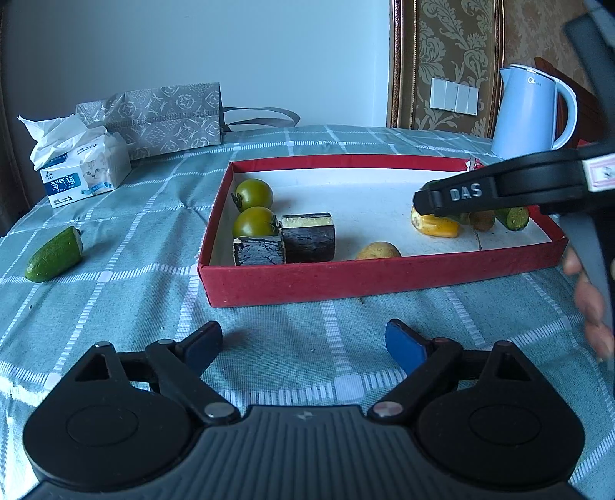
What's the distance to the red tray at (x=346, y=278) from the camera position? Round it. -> Approximately 0.17 m.
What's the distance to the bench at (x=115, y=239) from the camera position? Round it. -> Approximately 0.24 m.
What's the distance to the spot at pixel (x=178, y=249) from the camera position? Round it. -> Approximately 0.23 m.
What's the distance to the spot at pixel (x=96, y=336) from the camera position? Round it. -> Approximately 0.15 m.
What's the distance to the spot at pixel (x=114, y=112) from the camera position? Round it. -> Approximately 0.38 m.
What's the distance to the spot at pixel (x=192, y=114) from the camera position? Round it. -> Approximately 0.44 m.
